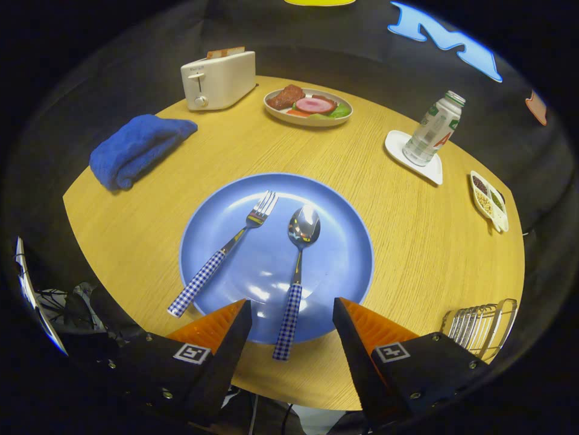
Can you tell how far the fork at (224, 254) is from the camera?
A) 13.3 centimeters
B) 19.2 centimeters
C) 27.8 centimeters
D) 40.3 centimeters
B
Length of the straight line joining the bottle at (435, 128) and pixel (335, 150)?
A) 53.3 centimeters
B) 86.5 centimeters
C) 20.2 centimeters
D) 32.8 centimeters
C
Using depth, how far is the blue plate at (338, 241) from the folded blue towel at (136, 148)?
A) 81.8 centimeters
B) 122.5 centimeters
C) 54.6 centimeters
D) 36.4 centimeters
D
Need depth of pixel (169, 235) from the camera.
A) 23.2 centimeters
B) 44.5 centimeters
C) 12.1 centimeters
A
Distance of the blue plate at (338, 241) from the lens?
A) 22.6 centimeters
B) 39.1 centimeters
A
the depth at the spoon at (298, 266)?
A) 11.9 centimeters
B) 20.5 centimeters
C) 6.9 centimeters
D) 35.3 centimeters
B
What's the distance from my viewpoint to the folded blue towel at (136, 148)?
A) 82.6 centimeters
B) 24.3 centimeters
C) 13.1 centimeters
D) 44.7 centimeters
B
